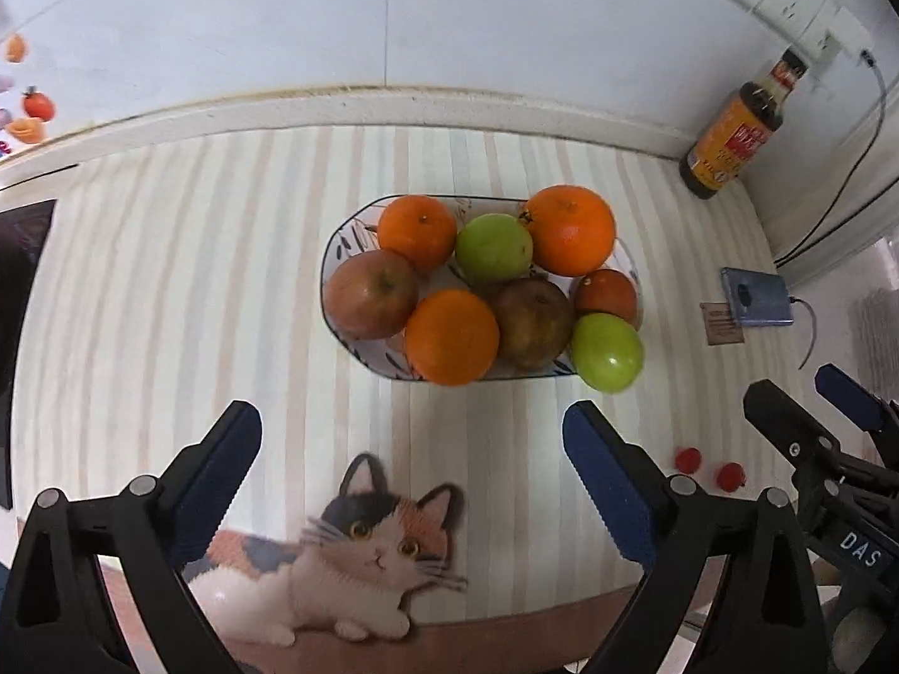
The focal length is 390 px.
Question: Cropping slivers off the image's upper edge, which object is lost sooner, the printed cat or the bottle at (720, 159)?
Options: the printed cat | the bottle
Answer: the bottle

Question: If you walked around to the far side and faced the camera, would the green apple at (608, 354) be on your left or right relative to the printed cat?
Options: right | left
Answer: left

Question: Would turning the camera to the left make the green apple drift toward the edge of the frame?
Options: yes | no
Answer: yes

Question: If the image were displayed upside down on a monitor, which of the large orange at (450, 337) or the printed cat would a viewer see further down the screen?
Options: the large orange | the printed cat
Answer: the large orange

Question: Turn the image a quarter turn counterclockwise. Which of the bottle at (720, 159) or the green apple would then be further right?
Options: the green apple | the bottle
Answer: the green apple

